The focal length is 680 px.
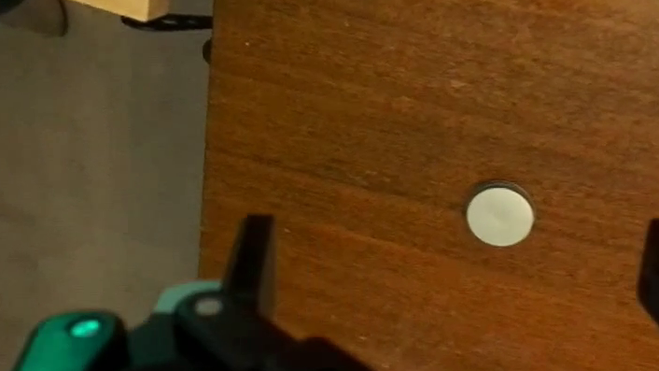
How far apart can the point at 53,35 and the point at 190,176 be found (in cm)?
41.0

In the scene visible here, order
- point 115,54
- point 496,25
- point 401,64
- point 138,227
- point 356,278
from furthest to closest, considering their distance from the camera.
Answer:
1. point 138,227
2. point 115,54
3. point 356,278
4. point 401,64
5. point 496,25

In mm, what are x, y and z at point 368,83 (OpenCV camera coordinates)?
(25, -67, 446)

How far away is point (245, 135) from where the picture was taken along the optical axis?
0.49 metres

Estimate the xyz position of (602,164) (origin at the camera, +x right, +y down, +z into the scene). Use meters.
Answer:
(0.167, -0.013, 0.421)

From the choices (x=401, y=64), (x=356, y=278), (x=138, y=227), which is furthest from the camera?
(x=138, y=227)

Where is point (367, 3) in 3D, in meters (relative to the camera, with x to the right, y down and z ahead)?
(0.024, -0.114, 0.426)

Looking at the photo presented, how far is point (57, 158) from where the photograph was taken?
1.61m

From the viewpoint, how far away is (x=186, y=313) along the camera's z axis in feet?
0.37

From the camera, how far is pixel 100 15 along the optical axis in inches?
55.61

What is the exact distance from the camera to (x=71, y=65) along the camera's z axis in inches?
58.62

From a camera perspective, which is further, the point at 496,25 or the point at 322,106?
the point at 322,106

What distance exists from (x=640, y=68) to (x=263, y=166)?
254 mm

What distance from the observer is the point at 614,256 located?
0.44 metres

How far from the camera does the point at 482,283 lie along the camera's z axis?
47.8 cm

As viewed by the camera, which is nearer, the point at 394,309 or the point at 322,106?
the point at 322,106

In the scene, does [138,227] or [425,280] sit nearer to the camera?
[425,280]

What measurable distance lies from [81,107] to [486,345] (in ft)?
4.14

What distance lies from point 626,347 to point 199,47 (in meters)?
1.09

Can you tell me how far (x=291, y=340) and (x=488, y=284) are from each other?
397 mm

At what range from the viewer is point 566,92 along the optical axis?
16.19 inches

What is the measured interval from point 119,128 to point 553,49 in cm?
126.6

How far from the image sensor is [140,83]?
1.45 metres
